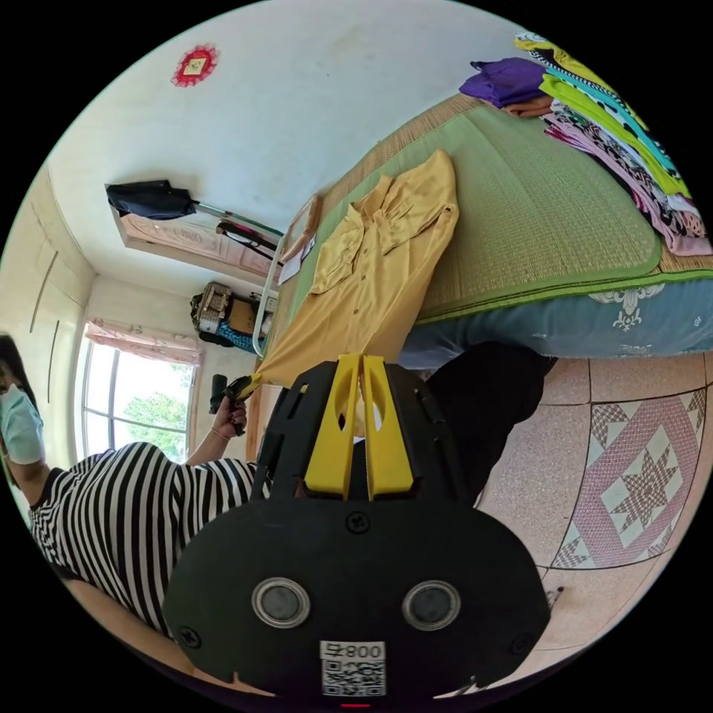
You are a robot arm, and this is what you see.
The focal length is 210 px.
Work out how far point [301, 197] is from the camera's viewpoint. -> 1.07 m
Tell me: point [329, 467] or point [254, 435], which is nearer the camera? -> point [329, 467]
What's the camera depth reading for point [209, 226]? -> 1.23 m
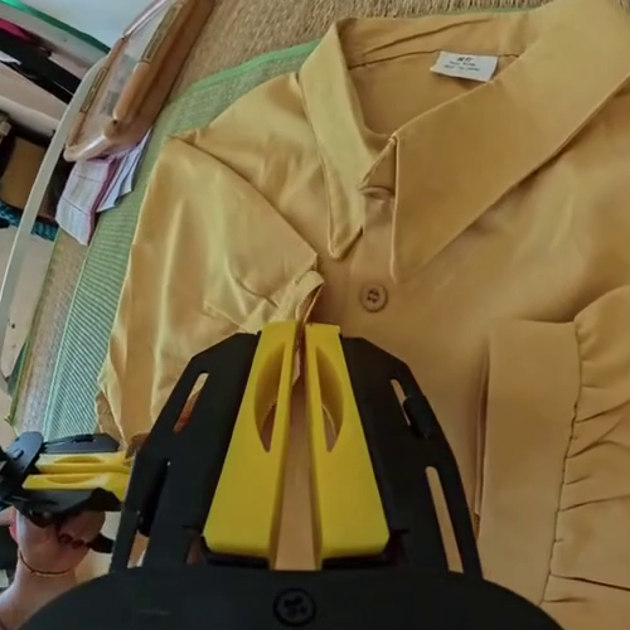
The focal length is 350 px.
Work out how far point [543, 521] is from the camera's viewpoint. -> 0.12 m
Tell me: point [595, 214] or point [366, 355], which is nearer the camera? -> point [366, 355]
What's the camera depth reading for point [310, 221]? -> 0.23 m
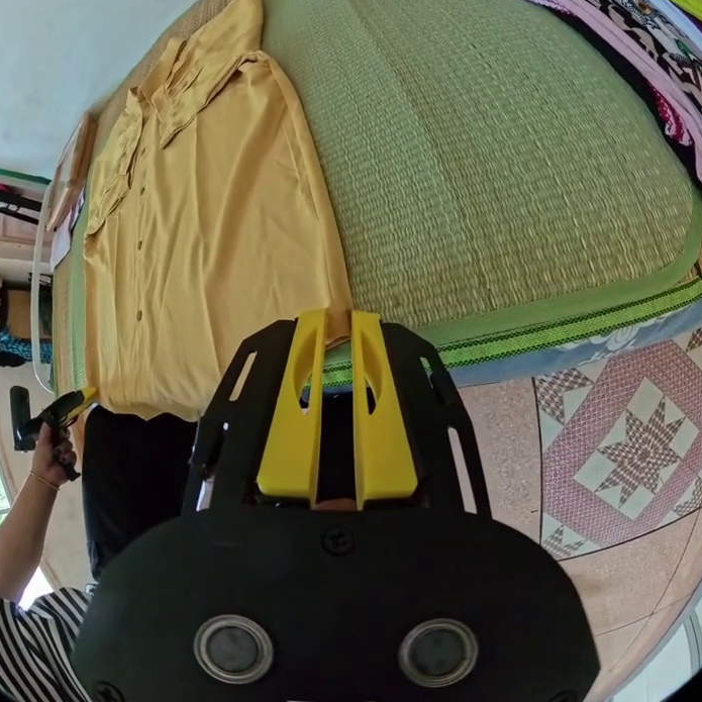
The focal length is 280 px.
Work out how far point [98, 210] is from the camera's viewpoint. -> 0.43 m
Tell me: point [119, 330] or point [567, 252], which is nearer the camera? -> point [567, 252]
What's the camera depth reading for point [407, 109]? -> 0.18 m
